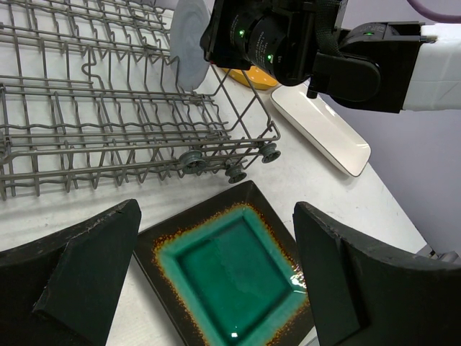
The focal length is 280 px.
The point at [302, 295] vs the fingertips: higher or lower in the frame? lower
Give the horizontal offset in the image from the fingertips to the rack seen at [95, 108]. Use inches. left: 7.2
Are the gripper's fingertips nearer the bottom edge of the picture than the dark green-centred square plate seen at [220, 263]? no
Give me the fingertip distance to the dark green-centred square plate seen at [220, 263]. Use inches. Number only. 8.9
